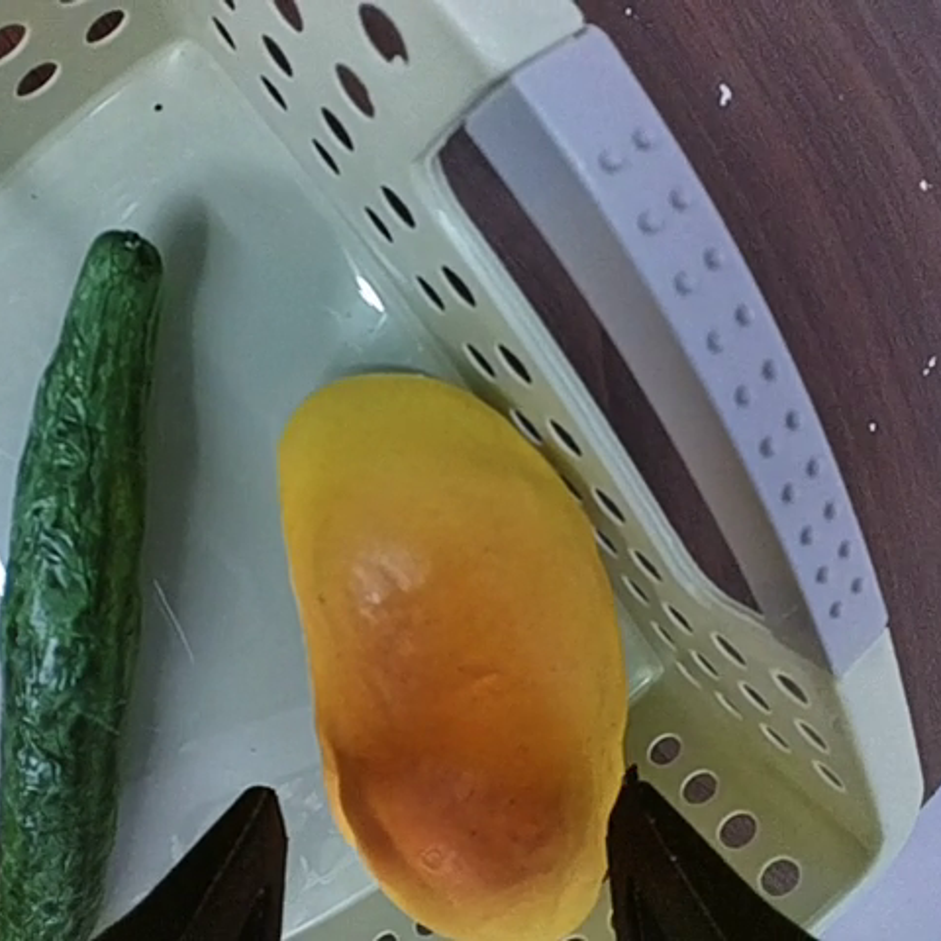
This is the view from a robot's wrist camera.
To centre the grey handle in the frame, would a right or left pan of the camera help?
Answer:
Right.
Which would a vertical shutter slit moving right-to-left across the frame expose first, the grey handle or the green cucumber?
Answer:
The grey handle.
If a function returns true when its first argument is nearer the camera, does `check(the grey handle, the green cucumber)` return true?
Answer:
Yes.
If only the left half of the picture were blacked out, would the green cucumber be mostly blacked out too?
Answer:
Yes.
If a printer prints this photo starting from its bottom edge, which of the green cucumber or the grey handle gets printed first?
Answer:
The green cucumber.
